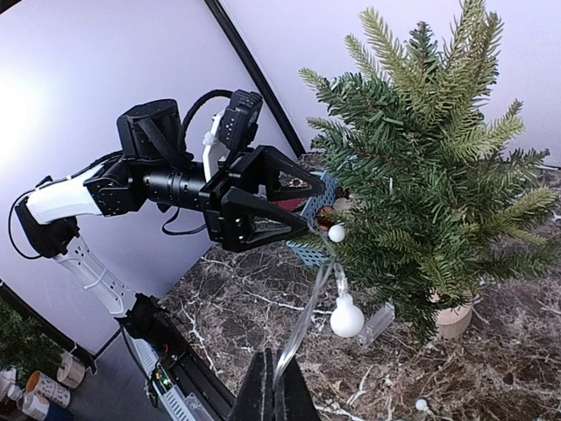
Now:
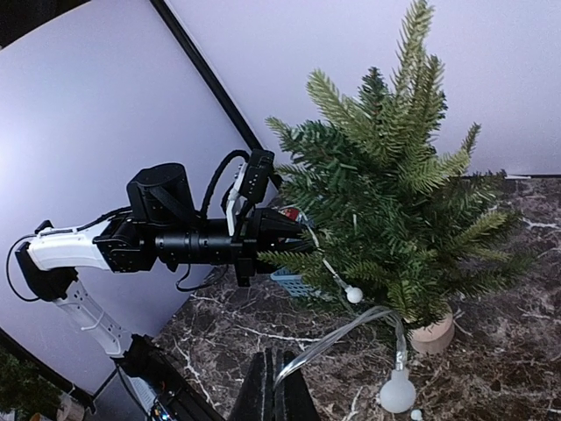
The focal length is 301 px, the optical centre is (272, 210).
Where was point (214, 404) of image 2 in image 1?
[217, 372]
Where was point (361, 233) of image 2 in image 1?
[397, 199]
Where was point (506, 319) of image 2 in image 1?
[524, 311]
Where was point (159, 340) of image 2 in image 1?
[165, 302]
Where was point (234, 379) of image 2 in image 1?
[240, 347]
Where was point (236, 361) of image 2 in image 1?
[243, 329]
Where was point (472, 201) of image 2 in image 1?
[515, 177]
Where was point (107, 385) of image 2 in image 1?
[109, 345]
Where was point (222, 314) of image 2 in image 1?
[232, 279]
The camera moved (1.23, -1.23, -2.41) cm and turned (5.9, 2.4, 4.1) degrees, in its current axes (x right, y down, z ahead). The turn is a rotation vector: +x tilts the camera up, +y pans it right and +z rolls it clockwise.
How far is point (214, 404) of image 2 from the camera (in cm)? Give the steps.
In image 1: (217, 372)
Lens distortion: too large to triangulate
Estimated depth ≈ 50.6 cm
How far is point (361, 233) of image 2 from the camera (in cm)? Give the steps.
In image 1: (397, 199)
Lens distortion: too large to triangulate
Estimated depth ≈ 24.8 cm
